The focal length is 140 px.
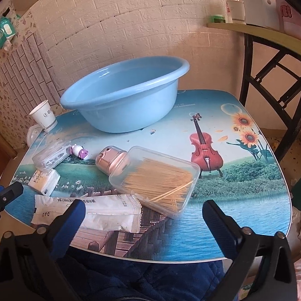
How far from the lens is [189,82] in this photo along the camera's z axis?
695 millimetres

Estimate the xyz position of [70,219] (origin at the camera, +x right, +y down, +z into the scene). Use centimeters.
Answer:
(-5.3, 4.5, 7.5)

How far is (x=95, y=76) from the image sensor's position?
1.030ft

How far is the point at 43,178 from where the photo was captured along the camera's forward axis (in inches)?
7.38

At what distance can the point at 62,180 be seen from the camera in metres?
0.21

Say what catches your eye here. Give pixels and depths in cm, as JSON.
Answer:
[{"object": "counter", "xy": [248, 185], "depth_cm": 14.8}]

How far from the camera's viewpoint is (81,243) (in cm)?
13.2

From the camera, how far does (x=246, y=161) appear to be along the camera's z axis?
17.2cm

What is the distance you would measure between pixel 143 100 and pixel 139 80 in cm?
19.4

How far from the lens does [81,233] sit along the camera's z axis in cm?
14.2

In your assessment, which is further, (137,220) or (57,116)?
(57,116)

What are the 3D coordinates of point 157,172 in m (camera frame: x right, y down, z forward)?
(0.008, 0.026, 0.172)

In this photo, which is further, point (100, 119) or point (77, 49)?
point (77, 49)

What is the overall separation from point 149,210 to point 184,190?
4.7 centimetres

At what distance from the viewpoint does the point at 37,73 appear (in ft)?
2.09

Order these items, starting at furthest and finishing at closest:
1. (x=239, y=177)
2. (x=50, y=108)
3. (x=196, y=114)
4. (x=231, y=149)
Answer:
(x=50, y=108) → (x=196, y=114) → (x=231, y=149) → (x=239, y=177)

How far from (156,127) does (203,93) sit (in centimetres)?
17.0

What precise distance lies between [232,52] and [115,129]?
0.73 m
